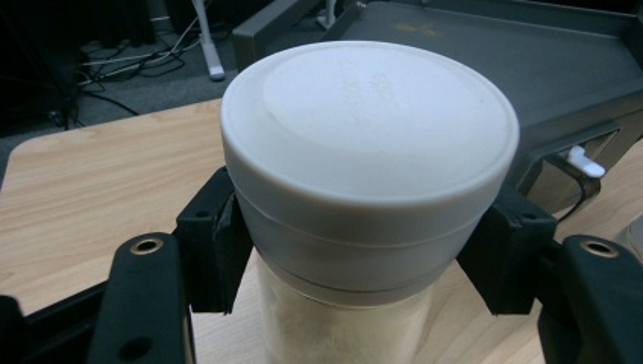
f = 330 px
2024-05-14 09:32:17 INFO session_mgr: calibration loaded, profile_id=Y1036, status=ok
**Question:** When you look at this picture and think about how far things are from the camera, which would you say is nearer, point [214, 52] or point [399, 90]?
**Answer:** point [399, 90]

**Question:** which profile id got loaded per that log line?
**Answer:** The loaded profile id is Y1036.

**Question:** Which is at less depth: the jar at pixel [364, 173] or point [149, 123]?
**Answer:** the jar at pixel [364, 173]

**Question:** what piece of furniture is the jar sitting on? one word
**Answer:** Table

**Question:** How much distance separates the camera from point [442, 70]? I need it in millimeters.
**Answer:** 82 millimeters

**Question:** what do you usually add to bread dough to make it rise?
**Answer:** yeast

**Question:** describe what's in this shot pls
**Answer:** A black gripper is around a clear jar with a big white lid on a light wood table, with a dark grey tray behind it and cables on the floor.

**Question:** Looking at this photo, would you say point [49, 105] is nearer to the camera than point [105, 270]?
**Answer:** no

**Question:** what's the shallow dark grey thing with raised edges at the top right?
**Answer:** a grey tray

